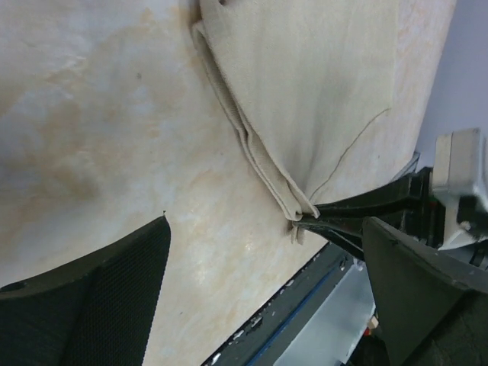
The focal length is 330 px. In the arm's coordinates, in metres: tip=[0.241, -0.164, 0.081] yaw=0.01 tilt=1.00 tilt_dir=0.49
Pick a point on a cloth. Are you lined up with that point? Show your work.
Cloth: pixel (297, 55)
Where the gripper would land, going straight down: (166, 184)
Offset right in the image ≈ 0.129 m
Offset up in the image ≈ 0.059 m
Image right, in the arm's axes = (cos(yaw), sin(yaw)) = (cos(0.01), sin(0.01)) = (1.000, 0.010)
Image up, in the arm's axes = (-sin(yaw), cos(yaw)) = (-0.010, 1.000)
Move = offset right · image right + offset up · image up = 0.129 · (1.000, 0.010) + 0.059 · (-0.010, 1.000) = (0.128, 0.060) m
Target = tip + move = (0.241, -0.164) + (0.128, 0.060) = (0.369, -0.104) m
Length of the move = √(0.128² + 0.060²) = 0.141 m
Lined up (within 0.02 m)? 0.141 ≥ 0.02, so no
